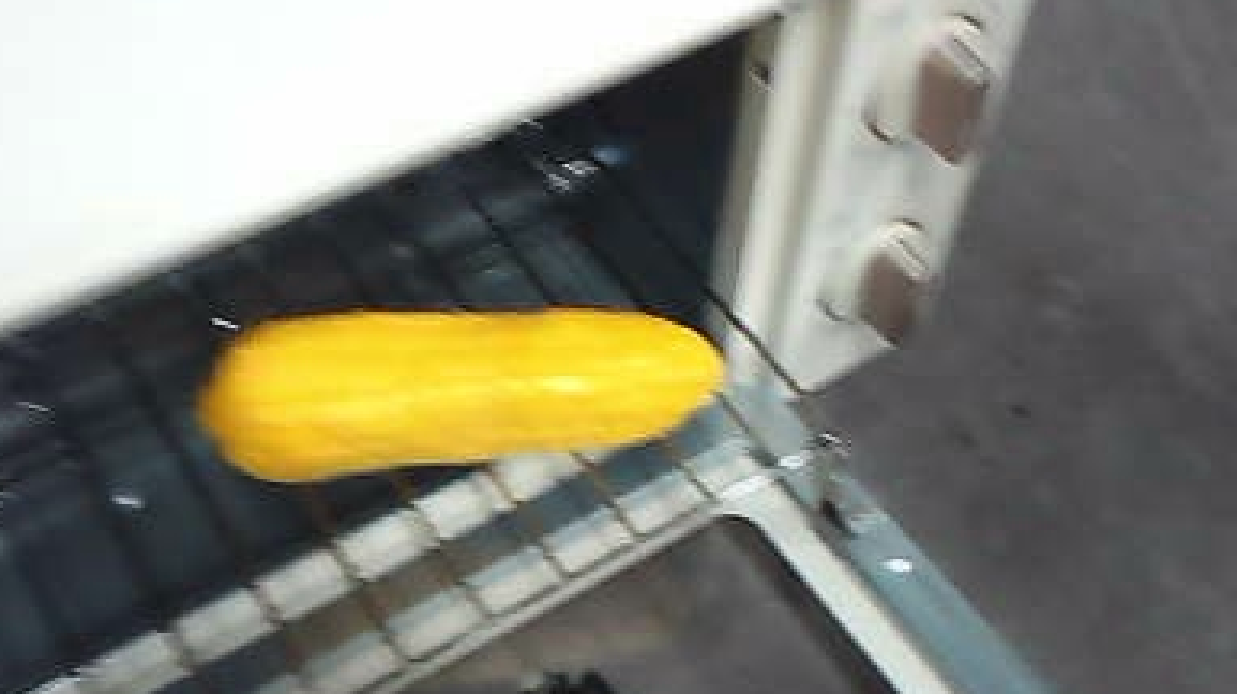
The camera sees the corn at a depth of 0.348 m.
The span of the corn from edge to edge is 0.038 m.
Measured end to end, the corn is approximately 0.134 m.
